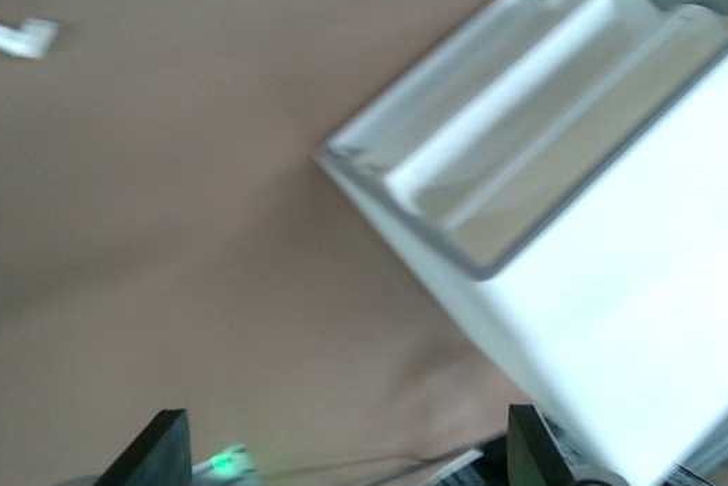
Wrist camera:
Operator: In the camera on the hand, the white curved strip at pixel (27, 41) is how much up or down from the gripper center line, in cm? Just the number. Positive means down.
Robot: -16.8
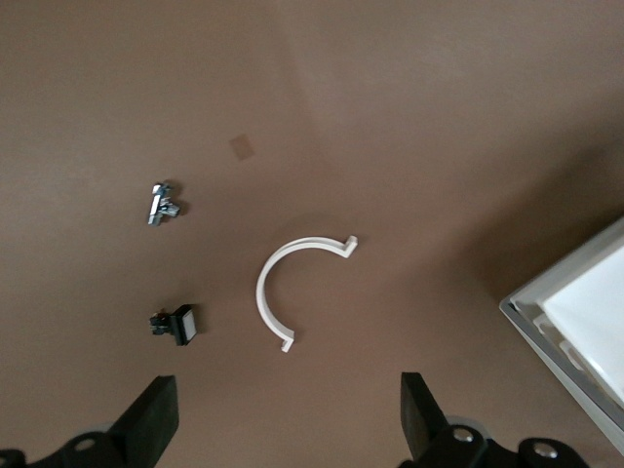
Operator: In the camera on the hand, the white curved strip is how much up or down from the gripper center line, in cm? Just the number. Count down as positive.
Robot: -1.8
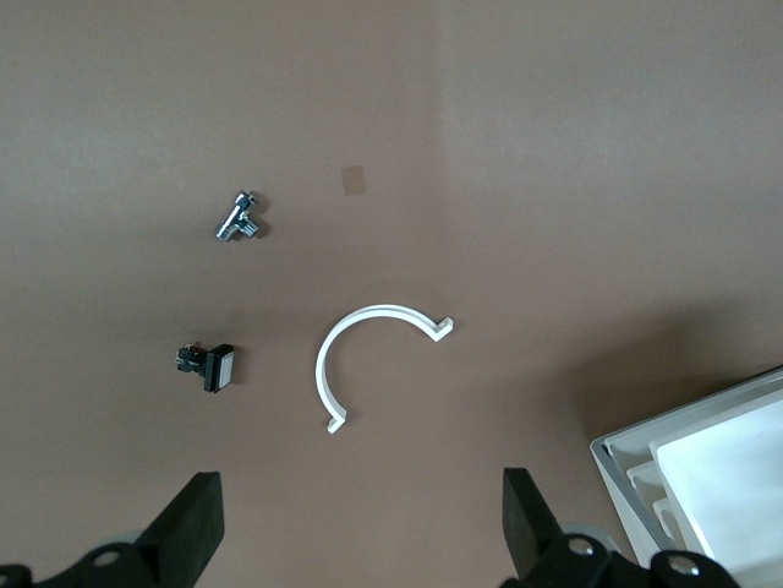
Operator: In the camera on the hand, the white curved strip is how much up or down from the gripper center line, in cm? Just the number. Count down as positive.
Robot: -1.4
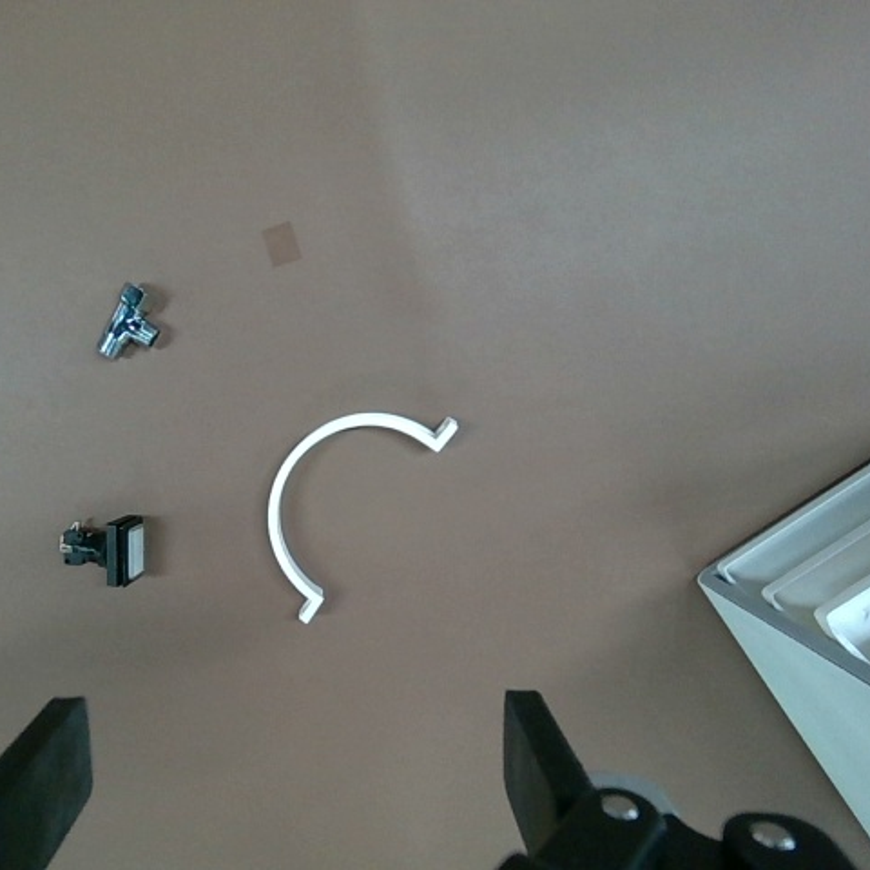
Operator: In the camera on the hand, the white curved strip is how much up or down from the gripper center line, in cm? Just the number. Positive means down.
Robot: -3.1
